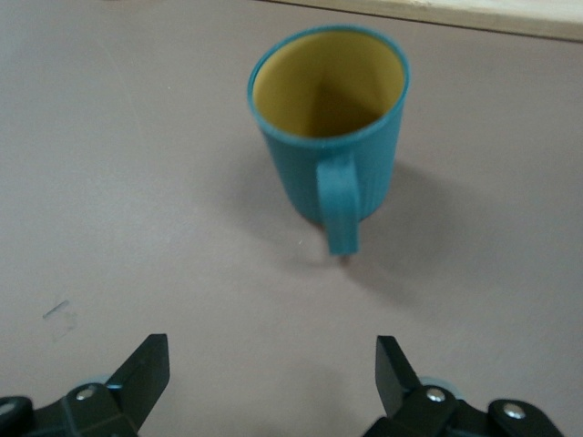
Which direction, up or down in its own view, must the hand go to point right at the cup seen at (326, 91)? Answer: up
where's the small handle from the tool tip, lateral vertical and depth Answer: right: 0.031 m, up: 0.075 m, forward: 0.005 m
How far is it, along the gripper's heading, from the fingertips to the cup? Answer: around 0.071 m
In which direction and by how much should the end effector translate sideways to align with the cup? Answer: right: 0.031 m
